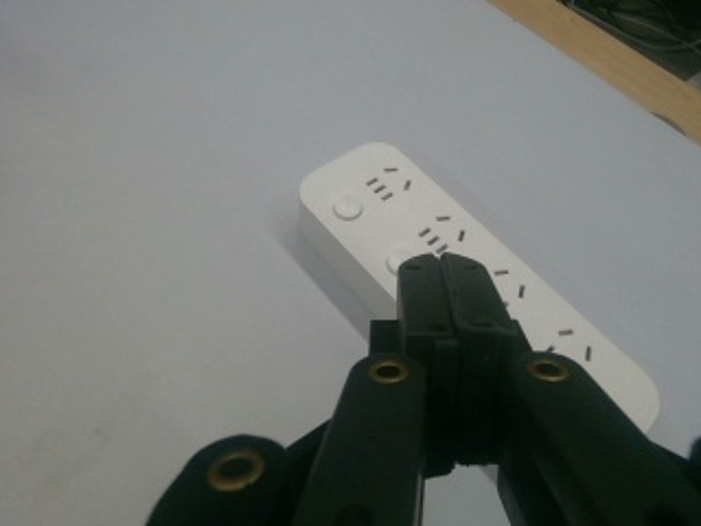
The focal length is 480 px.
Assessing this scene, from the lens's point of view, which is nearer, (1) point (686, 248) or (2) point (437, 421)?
(2) point (437, 421)

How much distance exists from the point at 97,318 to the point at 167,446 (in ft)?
0.241

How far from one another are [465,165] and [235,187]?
14.9 centimetres

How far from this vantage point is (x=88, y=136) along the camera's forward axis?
0.301 meters

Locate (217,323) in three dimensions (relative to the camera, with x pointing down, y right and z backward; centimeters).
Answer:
(3.0, -6.6, -24.3)

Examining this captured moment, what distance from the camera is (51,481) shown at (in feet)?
0.663

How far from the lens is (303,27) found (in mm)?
379

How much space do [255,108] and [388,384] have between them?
294 mm

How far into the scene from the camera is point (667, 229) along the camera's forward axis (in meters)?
0.299

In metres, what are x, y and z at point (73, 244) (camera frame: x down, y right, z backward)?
(-0.010, -0.145, -0.260)

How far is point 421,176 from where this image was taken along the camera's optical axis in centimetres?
26.1

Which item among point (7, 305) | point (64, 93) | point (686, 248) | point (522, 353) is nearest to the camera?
point (522, 353)

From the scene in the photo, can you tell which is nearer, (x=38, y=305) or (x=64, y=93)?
(x=38, y=305)

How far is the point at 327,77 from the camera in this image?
1.147 ft

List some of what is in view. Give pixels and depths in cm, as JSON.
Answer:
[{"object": "strip", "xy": [393, 207], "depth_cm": 24.9}]

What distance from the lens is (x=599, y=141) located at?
33.8 centimetres

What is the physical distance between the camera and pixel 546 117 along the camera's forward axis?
347 millimetres

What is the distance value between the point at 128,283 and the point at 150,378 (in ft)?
0.175
